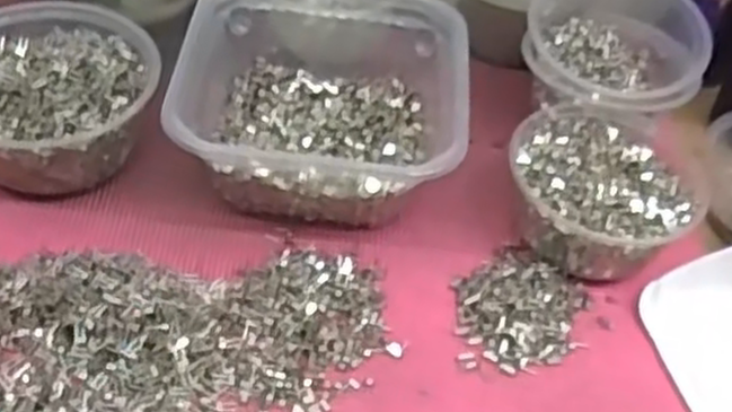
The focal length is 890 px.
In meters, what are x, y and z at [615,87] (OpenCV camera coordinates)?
(0.166, -0.079, 0.601)

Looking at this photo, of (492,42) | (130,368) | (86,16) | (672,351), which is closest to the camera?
(130,368)

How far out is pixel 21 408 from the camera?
0.43 meters

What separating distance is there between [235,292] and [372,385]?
9.4cm

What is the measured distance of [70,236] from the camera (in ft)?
1.71

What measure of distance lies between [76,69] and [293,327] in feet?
0.67

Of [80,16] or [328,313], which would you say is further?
[80,16]

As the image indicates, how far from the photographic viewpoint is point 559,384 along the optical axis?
48.7 centimetres

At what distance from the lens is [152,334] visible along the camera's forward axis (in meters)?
0.46

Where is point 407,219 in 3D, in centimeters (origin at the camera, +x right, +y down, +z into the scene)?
(2.6, 0.9, 55.8)

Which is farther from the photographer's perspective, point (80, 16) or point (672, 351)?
point (80, 16)

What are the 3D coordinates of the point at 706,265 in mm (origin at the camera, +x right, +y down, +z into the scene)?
(198, 35, 523)

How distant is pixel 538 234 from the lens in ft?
1.72

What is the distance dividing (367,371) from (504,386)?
0.247ft

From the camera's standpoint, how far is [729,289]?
529mm

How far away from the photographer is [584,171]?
1.729 ft

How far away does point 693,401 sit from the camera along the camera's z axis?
0.49 m

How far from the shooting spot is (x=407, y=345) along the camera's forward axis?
49.2cm

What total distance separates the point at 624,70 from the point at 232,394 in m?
0.34

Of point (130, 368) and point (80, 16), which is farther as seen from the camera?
point (80, 16)

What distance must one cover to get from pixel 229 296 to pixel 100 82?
15.2 cm

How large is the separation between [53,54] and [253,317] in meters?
0.21

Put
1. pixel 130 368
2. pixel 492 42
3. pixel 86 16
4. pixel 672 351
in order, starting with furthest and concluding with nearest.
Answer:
pixel 492 42 > pixel 86 16 > pixel 672 351 > pixel 130 368
